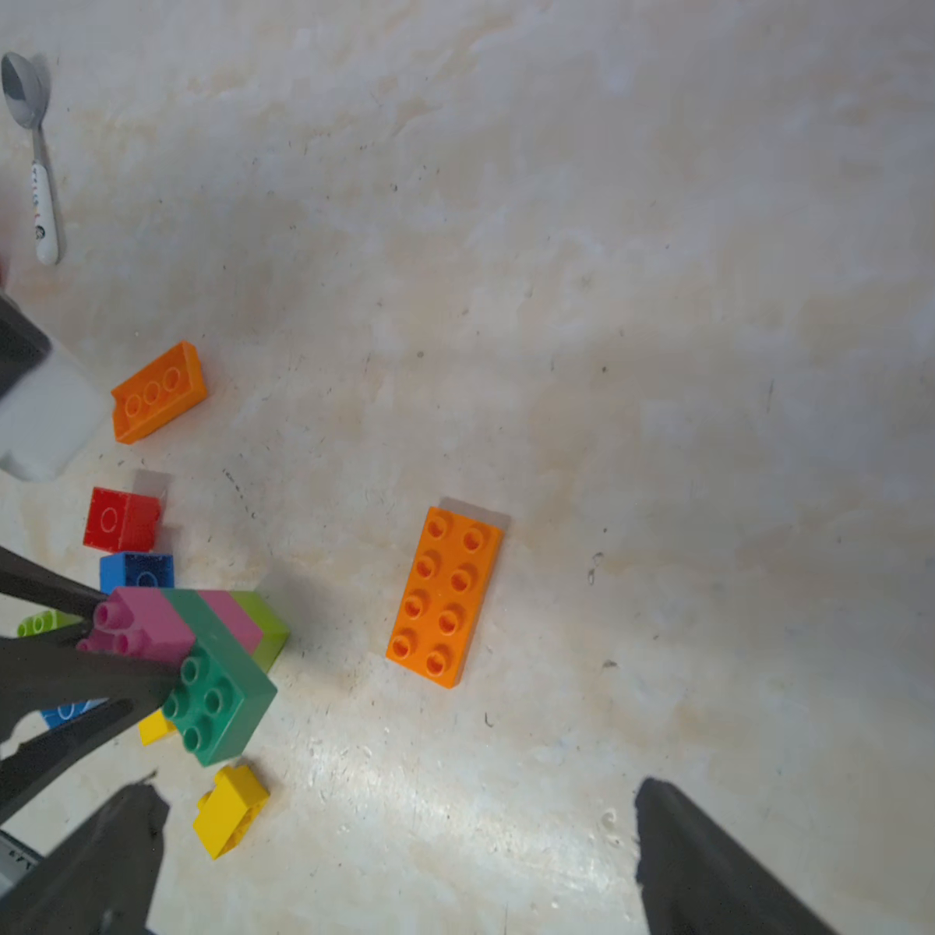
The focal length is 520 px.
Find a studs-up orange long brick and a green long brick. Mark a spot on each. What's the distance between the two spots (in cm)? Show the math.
Studs-up orange long brick: pixel (438, 608), depth ≈ 21.3 cm
Green long brick: pixel (220, 699), depth ≈ 18.9 cm
Offset across the image ≈ 8.4 cm
Depth offset = 21.3 - 18.9 = 2.4 cm
Distance = √(offset across the image² + depth offset²) = √(8.4² + 2.4²) = 8.7 cm
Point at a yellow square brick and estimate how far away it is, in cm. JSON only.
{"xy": [231, 806], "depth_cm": 23.9}
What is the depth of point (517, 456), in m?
0.22
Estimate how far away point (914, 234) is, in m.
0.17
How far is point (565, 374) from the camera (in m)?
0.21
